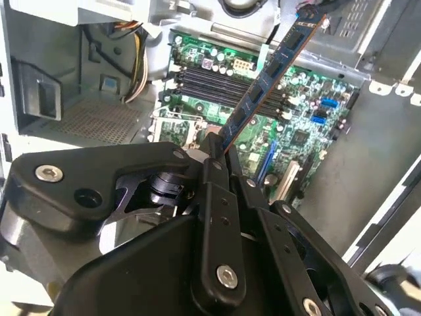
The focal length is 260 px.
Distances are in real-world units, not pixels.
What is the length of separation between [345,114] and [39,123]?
13.99 inches

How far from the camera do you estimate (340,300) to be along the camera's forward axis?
0.262 ft

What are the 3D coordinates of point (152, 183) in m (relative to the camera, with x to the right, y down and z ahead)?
(-0.023, 0.011, 0.105)

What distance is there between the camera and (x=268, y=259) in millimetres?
77

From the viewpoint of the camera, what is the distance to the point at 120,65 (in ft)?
1.077

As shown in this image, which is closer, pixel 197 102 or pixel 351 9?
pixel 351 9

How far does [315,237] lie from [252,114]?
0.070m

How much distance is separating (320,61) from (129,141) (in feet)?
0.833

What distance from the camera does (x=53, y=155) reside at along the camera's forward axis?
0.244ft

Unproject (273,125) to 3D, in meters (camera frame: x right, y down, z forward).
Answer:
(0.088, -0.043, 0.358)

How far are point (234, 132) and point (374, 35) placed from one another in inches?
11.05

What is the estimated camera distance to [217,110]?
0.347 m

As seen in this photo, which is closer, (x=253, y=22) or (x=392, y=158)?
(x=392, y=158)

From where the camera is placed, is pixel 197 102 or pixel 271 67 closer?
pixel 271 67

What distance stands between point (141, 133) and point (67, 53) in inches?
4.75

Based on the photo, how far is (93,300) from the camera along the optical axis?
5.1cm

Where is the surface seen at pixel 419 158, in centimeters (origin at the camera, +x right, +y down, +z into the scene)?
(17.2, 0.0, 21.1)

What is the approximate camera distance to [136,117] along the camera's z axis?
0.297 metres

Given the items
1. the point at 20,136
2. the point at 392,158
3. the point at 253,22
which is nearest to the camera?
the point at 20,136

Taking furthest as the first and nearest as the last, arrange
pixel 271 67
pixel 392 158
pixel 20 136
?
pixel 392 158 > pixel 20 136 > pixel 271 67

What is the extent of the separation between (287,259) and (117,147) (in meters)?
0.067

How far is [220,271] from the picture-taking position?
63 mm

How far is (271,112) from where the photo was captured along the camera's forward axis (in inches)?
13.49
